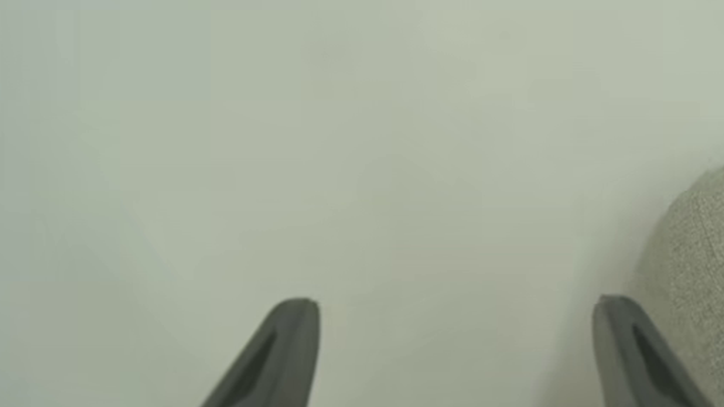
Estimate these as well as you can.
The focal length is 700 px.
3D distance between the point at 12,177 and the point at 628,329 ... 52 centimeters
the point at 628,329 observed depth ... 9 centimeters
range the point at 563,222 to the point at 77,337 ... 40 centimeters
the point at 12,177 depth estimate ... 53 centimeters
the point at 426,52 vs the point at 303,287 farther ... the point at 303,287
estimated depth of the point at 77,337 ... 59 centimeters
distance the point at 426,52 to the point at 303,287 ... 20 centimeters
the point at 550,352 distance from lens ... 52 centimeters
